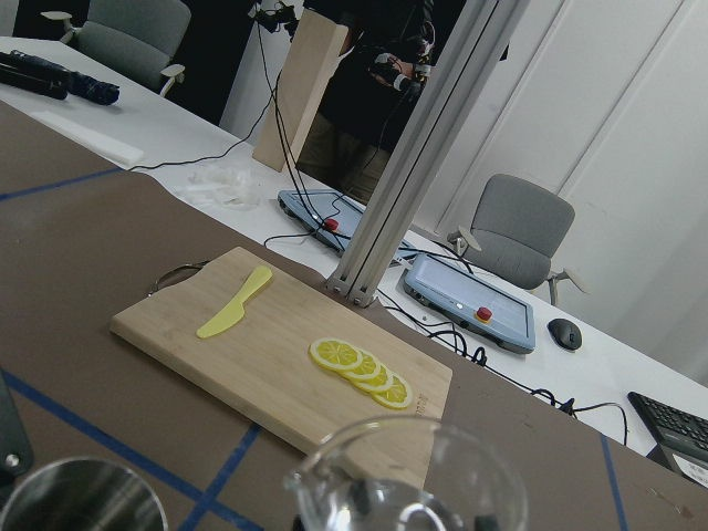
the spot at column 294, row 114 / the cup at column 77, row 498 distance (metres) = 1.21
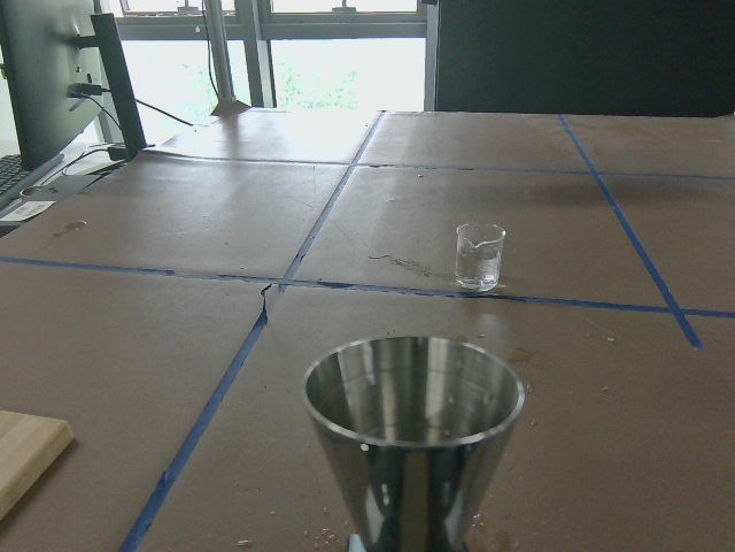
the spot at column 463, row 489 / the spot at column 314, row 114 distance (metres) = 1.15
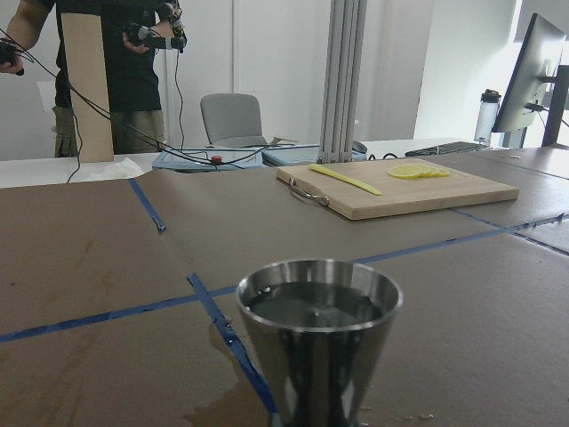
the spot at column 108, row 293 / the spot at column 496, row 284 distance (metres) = 0.36
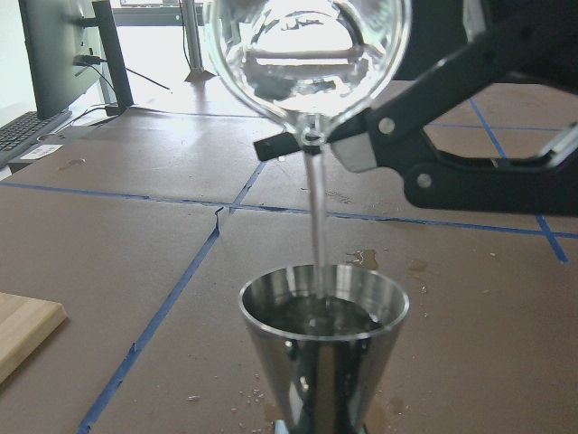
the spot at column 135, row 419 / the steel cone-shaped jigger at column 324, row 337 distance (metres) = 0.23
